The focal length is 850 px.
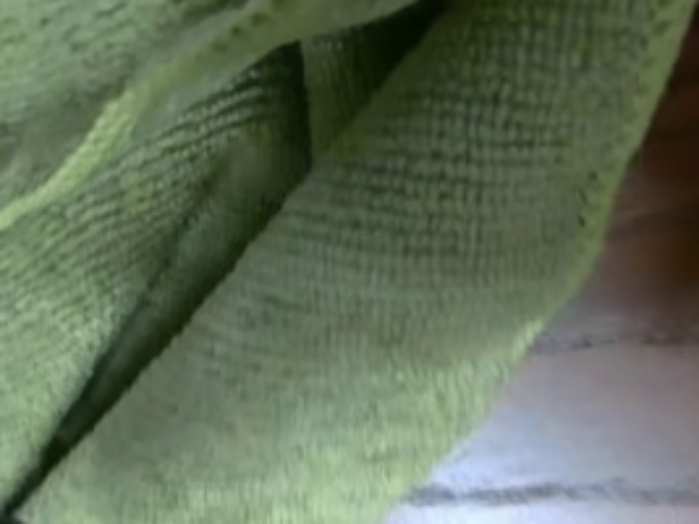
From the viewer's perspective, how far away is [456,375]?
0.360 feet

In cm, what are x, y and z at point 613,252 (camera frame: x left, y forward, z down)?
(-3.6, 11.9, -0.1)

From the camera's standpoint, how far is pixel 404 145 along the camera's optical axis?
102mm

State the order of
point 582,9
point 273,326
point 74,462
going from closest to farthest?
point 582,9
point 273,326
point 74,462

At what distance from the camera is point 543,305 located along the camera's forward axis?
106 mm

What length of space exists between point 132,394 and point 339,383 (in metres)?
0.037

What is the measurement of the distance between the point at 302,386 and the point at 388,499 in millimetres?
22

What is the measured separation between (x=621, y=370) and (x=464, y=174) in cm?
4.3

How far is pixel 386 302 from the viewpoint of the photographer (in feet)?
0.348

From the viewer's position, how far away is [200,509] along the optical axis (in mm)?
125

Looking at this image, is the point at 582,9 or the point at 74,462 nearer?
the point at 582,9

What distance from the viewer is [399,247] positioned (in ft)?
0.340

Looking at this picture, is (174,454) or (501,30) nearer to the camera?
(501,30)

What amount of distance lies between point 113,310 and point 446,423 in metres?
0.056

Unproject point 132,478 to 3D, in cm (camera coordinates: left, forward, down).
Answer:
(3.4, 12.9, 3.3)

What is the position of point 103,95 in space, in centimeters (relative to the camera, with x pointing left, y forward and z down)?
(3.6, 12.1, -2.4)

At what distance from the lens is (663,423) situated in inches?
4.83

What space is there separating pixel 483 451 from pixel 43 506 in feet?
0.242

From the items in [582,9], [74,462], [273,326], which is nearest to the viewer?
[582,9]

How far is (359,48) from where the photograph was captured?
11.1cm

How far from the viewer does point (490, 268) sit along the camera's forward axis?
0.337 ft

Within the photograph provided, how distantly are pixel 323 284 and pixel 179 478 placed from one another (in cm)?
4.0
